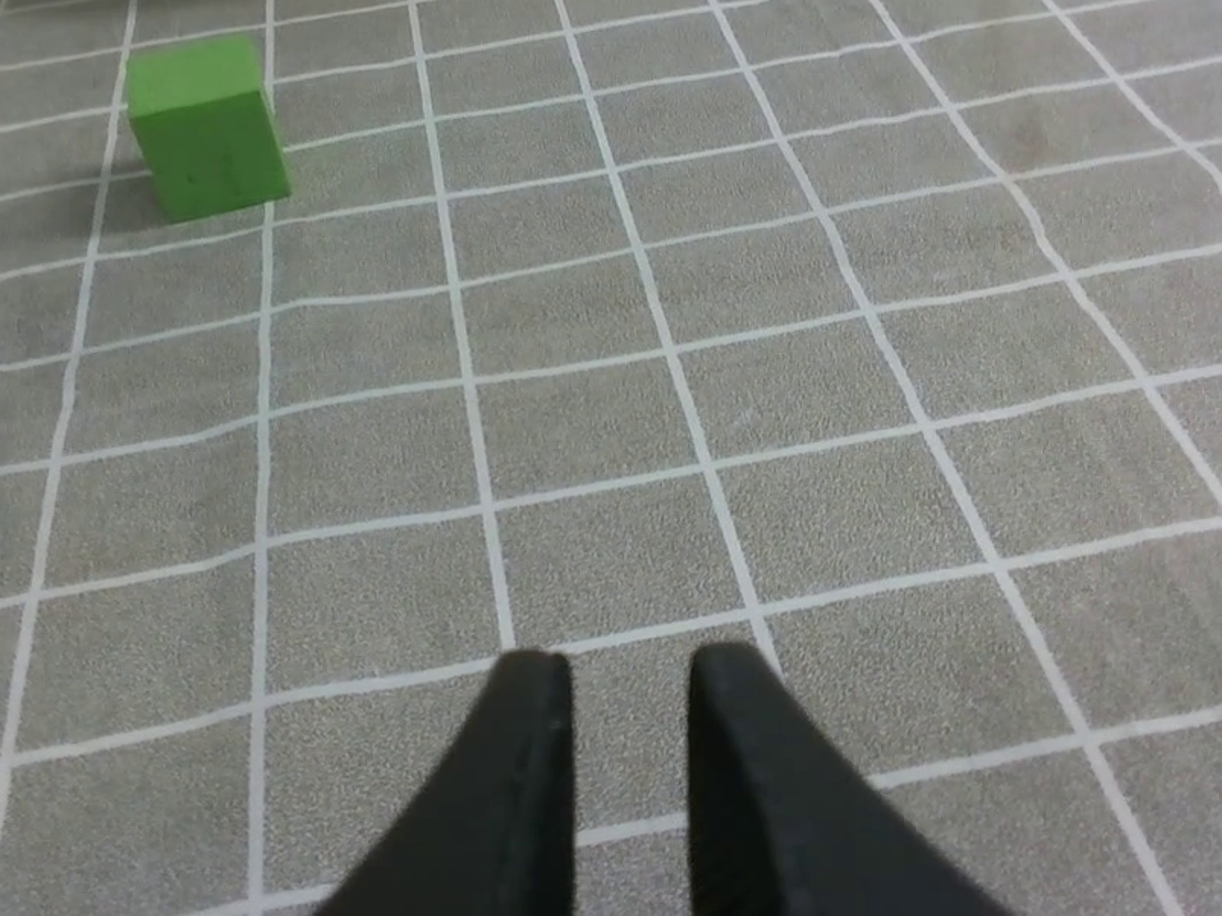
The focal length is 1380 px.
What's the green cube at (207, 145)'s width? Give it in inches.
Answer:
About 1.5 inches, judging by the image.
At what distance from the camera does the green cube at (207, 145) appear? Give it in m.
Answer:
I'd say 0.383 meters.
